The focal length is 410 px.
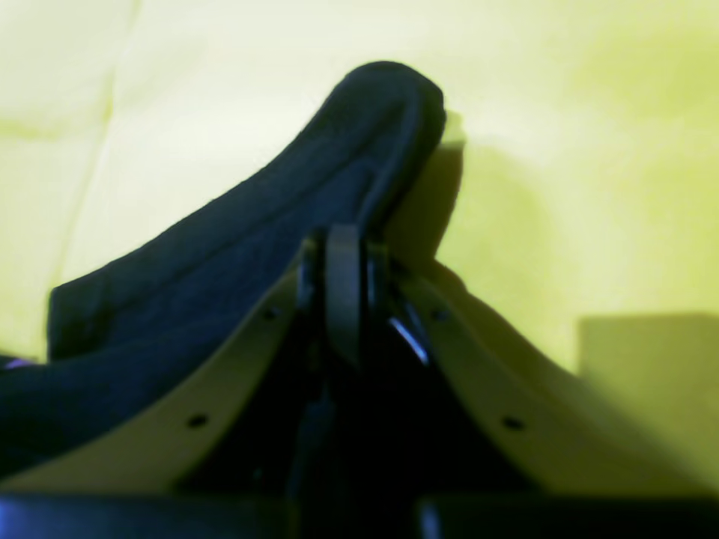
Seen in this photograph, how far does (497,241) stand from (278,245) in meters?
0.067

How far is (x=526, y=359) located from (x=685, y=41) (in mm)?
99

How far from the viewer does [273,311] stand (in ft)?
0.282

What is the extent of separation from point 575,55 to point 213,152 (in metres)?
0.128

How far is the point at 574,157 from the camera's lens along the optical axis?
11.9cm

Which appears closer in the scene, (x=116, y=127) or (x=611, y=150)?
(x=611, y=150)

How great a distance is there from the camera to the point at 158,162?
16.6 centimetres

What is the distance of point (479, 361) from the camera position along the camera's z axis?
0.071 metres

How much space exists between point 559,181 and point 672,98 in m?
0.036

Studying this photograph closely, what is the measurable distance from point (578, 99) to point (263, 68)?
0.364ft

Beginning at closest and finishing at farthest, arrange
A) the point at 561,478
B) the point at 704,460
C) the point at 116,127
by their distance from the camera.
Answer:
the point at 561,478 → the point at 704,460 → the point at 116,127

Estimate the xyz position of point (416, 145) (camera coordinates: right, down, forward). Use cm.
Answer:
(1.6, -3.6, 12.0)

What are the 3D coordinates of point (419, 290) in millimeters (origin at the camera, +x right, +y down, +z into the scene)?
(13, 5, 93)

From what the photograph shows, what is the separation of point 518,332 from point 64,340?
15.9cm

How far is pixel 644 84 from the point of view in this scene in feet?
0.381

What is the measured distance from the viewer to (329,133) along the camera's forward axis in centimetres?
12.7

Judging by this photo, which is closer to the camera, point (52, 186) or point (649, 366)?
point (649, 366)

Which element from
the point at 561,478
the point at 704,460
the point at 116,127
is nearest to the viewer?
the point at 561,478

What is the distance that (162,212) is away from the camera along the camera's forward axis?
0.531ft

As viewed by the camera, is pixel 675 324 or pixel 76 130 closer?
pixel 675 324

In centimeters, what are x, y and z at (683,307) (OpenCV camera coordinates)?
(8.2, 1.0, 10.5)

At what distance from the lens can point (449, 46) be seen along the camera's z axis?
136 mm

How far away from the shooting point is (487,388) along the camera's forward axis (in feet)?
0.211
